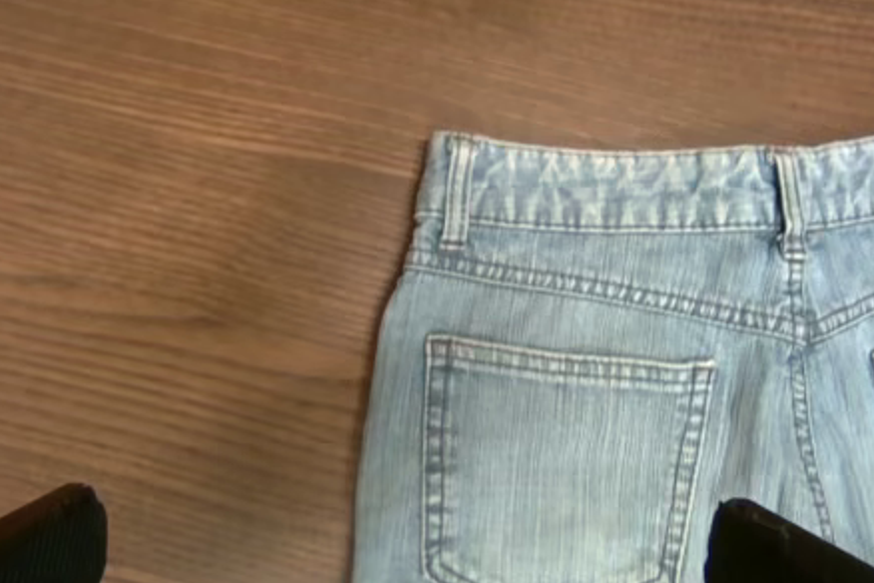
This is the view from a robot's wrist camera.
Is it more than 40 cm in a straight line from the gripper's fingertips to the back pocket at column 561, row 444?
nope
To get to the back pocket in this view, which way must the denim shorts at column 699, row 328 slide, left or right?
left
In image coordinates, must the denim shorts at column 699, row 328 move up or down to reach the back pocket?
down
